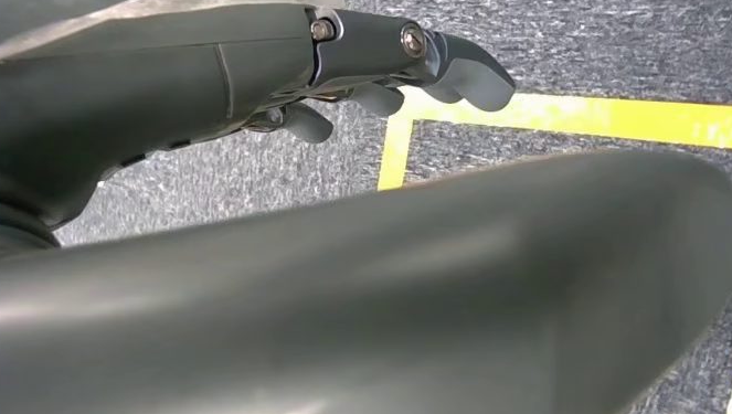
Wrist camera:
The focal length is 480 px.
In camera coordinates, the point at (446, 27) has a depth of 66cm.
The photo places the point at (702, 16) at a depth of 50cm.
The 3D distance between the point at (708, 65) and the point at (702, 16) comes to 5cm.
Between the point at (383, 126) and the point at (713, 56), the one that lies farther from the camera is the point at (383, 126).
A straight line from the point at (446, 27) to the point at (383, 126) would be 16cm long.
